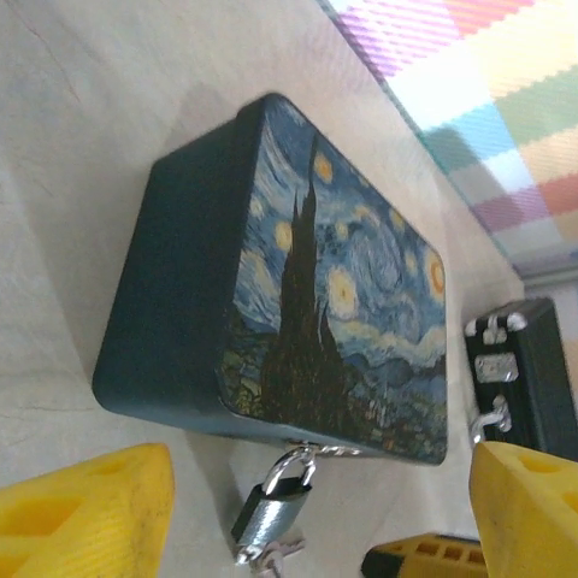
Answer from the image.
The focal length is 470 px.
The lateral offset of the padlock at (266, 517) from the gripper fingertips is 23 millimetres to the left.
Measured along the approach axis, the fingertips are short of the padlock at (266, 517) by 76 millimetres.
For pointing at the padlock at (266, 517), the required shift in the wrist image is down.
